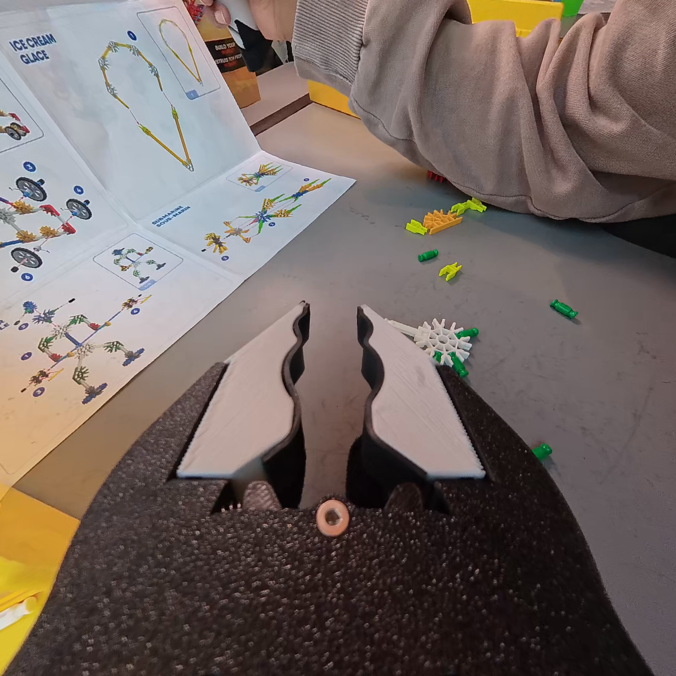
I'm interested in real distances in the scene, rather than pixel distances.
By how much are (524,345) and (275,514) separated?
0.677ft

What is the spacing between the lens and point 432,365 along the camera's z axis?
0.313 ft

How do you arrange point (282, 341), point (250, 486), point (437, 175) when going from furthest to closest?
1. point (437, 175)
2. point (282, 341)
3. point (250, 486)

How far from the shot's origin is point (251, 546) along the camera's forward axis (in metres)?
0.05

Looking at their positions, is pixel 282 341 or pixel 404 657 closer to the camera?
pixel 404 657

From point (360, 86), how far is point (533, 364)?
273mm

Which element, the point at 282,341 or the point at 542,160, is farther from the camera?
the point at 542,160

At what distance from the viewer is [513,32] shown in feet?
0.72

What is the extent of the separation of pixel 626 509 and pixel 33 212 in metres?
0.45

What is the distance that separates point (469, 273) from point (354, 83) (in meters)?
0.20

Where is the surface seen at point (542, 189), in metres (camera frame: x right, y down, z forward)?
(0.182, -0.133, 0.253)

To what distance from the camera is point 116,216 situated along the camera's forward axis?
27.5 centimetres

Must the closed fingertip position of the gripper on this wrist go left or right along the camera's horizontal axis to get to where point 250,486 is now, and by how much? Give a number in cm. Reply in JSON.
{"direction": "left", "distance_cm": 1.9}

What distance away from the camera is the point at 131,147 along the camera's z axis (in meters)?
0.27

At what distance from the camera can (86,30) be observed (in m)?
0.23

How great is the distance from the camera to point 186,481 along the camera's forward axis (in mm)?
62

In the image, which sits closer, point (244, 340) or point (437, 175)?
point (244, 340)

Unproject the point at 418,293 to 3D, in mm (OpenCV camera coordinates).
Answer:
(65, -36, 230)

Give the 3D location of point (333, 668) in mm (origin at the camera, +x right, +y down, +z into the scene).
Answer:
(-1, 43, 37)

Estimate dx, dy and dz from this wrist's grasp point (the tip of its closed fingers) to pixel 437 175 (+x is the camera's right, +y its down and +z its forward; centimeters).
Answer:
(11.4, -17.2, 17.2)

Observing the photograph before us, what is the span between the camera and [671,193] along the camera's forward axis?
0.24 m

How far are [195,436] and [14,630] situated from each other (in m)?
0.15

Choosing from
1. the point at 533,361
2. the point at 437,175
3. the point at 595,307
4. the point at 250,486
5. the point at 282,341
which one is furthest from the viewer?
the point at 437,175

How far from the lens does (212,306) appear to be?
0.749 ft

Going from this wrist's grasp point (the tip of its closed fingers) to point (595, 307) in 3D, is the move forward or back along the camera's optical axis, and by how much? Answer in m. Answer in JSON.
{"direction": "forward", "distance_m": 0.063}

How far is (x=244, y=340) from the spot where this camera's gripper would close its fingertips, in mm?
91

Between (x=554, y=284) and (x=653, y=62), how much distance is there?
14.3cm
